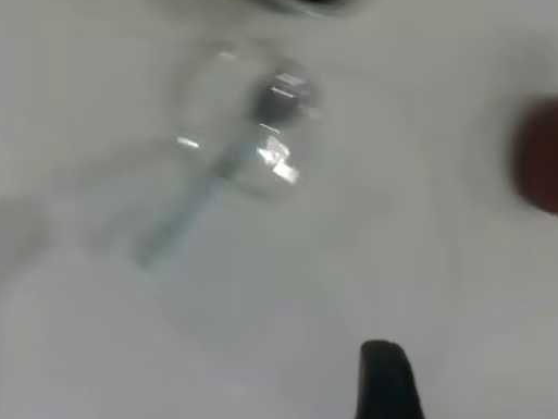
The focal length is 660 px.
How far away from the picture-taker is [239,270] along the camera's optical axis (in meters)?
0.363

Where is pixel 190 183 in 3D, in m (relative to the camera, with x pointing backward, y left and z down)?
(-0.340, 0.045, -0.013)

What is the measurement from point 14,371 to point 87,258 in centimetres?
5.9

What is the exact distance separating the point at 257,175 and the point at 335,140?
0.192 feet

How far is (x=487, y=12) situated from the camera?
1.509 ft

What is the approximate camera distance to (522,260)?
509 millimetres

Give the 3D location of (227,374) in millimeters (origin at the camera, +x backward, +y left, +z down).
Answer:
(-365, 28, 91)

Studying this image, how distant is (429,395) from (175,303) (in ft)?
0.706

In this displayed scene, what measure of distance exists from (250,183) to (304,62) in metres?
0.074

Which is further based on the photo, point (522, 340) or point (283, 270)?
point (522, 340)

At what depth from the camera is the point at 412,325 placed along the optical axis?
17.57 inches

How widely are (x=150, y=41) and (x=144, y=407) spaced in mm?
181

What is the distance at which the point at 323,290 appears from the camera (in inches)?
15.69

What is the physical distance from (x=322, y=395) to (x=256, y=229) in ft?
0.387

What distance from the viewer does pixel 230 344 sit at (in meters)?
0.363

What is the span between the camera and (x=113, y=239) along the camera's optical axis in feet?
1.048

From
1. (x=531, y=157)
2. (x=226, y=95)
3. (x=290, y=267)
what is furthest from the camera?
(x=531, y=157)

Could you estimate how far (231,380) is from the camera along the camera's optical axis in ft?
1.201

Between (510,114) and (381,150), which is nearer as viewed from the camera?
(381,150)

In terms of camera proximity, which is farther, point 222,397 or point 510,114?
point 510,114

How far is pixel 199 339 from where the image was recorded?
352 mm

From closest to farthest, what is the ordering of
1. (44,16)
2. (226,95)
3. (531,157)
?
1. (44,16)
2. (226,95)
3. (531,157)

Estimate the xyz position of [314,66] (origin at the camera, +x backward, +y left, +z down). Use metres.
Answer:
(-0.379, -0.020, -0.080)
